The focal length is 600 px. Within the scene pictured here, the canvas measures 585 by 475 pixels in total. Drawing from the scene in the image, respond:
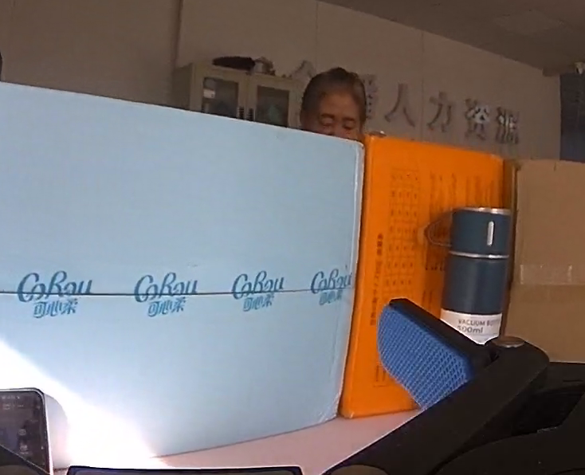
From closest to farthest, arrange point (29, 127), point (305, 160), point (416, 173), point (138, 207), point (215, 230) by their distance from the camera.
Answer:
point (29, 127)
point (138, 207)
point (215, 230)
point (305, 160)
point (416, 173)

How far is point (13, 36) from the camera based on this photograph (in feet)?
11.606

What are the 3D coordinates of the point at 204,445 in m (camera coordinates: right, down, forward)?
(-0.068, 0.176, 0.476)

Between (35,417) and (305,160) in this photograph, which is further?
(305,160)

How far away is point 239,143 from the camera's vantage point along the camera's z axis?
46.7 centimetres

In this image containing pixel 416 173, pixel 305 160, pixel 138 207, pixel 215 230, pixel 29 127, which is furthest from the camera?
pixel 416 173

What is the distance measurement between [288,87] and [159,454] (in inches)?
148.88

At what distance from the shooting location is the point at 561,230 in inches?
25.38

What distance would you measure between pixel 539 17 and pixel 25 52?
4.072m

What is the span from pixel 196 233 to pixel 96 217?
0.083m

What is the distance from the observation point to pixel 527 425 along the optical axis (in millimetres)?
95

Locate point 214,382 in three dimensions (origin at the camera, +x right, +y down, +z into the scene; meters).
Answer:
(-0.060, 0.118, 0.473)

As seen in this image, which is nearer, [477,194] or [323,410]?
[323,410]

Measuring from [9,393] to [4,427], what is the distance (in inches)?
0.94

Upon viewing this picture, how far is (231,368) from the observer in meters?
0.482

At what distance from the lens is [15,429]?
1.143 ft

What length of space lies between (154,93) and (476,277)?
385.9 centimetres

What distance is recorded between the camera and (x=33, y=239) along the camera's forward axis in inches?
14.29

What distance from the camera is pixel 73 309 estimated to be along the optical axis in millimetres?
386

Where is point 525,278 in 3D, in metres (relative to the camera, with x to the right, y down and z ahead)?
(0.266, 0.052, 0.640)

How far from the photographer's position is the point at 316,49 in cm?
467.0

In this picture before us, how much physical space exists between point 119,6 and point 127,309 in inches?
158.64

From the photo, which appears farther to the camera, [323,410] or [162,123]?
[323,410]
